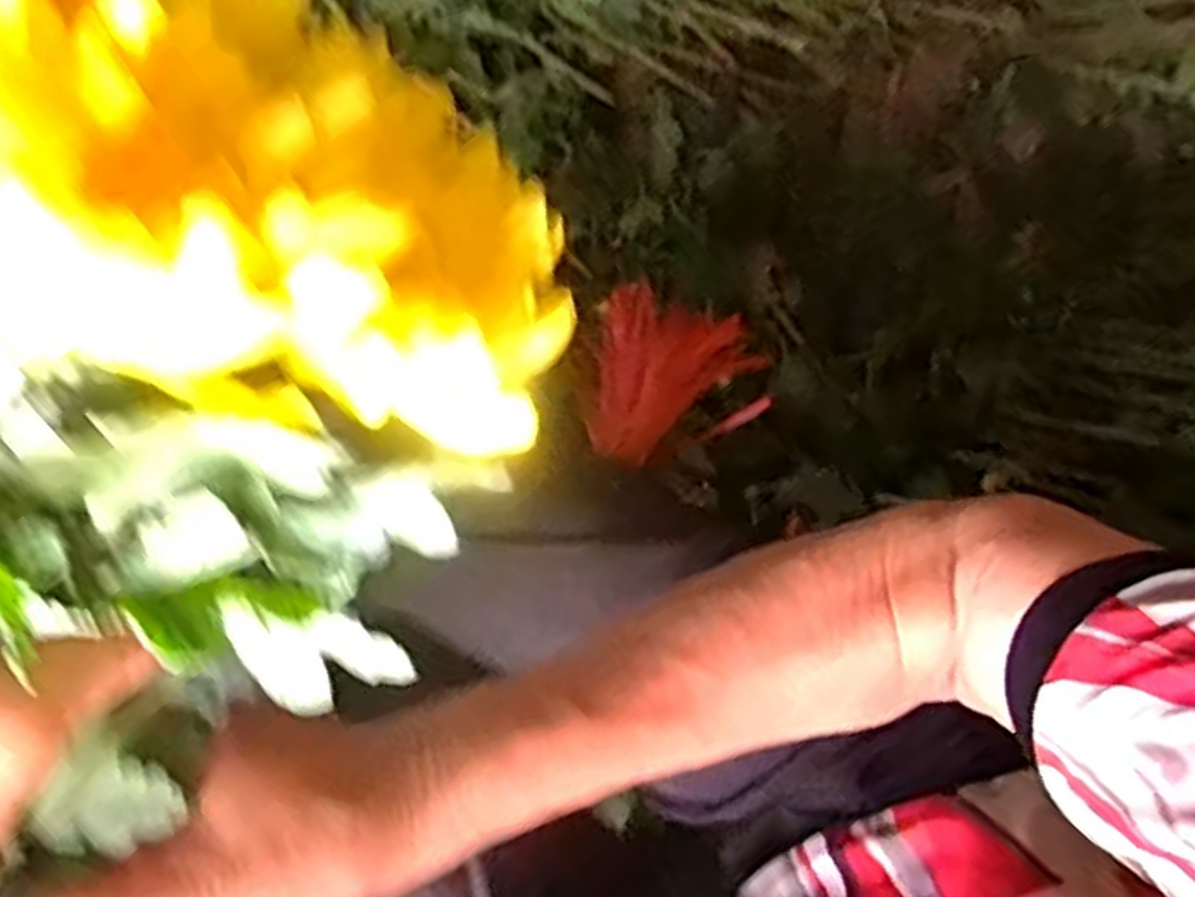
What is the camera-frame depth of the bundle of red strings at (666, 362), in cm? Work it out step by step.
Opposite edges: (588, 401), (772, 401)
True size across the line of sight ~ 11.0 cm
Apparent size = 772 - 588 = 184 px
Focal length ~ 1000 px
Depth = focal length * true size / apparent size = 1000 * 11.0 / 184 = 59.8 cm
